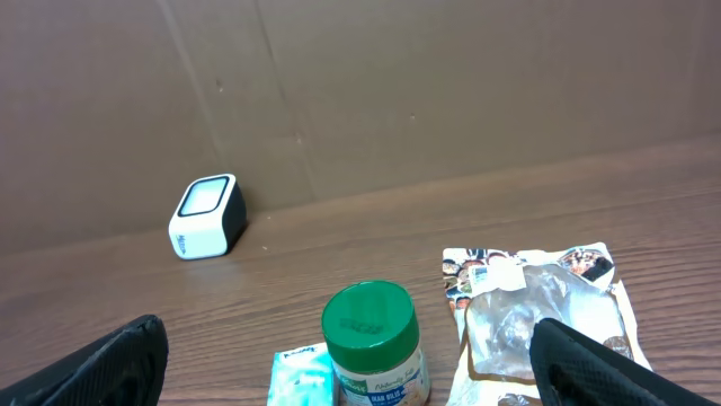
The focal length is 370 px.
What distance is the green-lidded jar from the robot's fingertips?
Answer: About 141 mm straight-line.
